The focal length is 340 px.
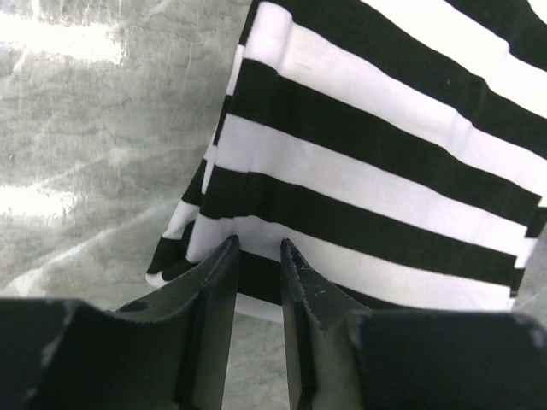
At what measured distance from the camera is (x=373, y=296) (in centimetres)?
15.8

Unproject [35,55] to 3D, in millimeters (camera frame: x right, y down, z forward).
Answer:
(-81, -52, 113)

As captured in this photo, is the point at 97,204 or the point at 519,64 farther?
the point at 519,64

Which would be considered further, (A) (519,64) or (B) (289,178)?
(A) (519,64)

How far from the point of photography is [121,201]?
0.451 ft

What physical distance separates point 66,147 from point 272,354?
0.148m

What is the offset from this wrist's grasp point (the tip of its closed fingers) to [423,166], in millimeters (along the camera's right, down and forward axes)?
(75, -36, 3)

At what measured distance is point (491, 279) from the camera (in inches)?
7.44

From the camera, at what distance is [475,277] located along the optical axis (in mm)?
183

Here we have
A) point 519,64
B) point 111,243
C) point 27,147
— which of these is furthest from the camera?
point 519,64

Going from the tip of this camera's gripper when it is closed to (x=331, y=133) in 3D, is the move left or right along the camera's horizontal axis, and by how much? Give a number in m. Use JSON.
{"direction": "right", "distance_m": 0.030}

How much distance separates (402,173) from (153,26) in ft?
0.385

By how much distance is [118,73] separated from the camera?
12.3 cm

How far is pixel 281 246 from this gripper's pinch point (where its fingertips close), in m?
0.013

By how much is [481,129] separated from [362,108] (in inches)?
2.93

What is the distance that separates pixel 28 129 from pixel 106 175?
3.0 centimetres

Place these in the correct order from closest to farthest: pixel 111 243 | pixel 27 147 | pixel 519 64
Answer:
pixel 27 147 < pixel 111 243 < pixel 519 64

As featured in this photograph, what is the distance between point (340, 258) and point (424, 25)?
0.106m

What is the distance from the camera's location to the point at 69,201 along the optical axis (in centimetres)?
13.1

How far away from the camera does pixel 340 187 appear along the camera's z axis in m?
0.142

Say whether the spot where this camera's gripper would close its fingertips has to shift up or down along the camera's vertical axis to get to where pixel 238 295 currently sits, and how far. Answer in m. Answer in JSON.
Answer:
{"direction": "down", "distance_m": 0.022}

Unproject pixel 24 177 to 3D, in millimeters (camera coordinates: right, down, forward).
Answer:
(-92, -11, 123)

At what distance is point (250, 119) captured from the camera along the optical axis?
0.122 meters

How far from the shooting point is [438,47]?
145 millimetres

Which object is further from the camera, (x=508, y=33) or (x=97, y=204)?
(x=508, y=33)

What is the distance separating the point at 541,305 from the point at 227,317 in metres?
0.292

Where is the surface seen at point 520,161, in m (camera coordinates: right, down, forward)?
(0.135, -0.025, 0.180)
